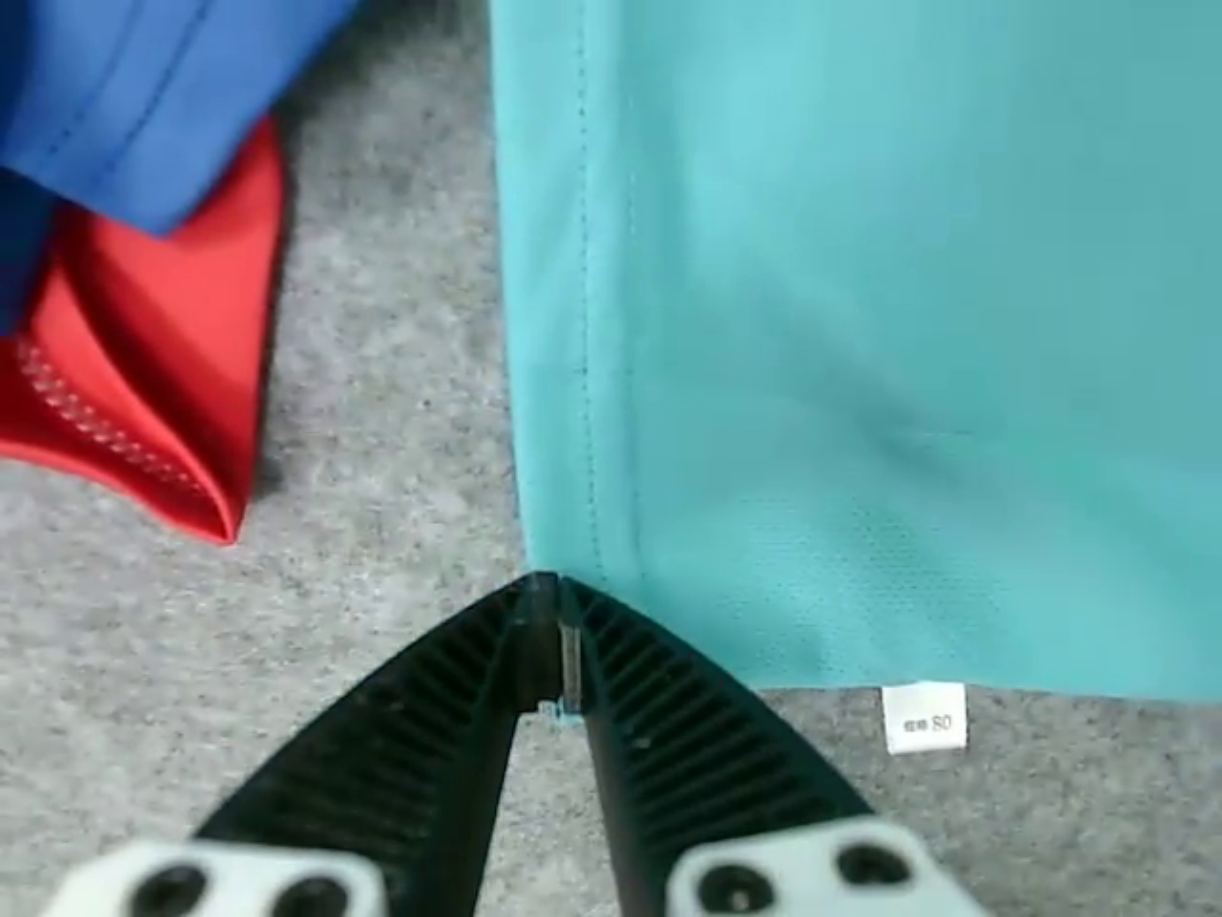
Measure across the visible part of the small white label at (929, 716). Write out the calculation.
Actual size: about 1.6 cm
Edges: (883, 721), (966, 713)
Size in the image = sqrt((966 - 883)^2 + (721 - 713)^2) = 83 px
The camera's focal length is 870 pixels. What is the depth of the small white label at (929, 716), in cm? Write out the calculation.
Distance = focal length * actual size / size in the image = 870 * 1.6 / 83 = 16.8 cm
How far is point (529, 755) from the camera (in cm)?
17.6
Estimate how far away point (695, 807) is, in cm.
8.5
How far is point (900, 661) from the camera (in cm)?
14.8
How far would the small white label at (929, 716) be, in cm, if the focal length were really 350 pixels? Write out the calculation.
Distance = focal length * actual size / size in the image = 350 * 1.6 / 83 = 6.7 cm
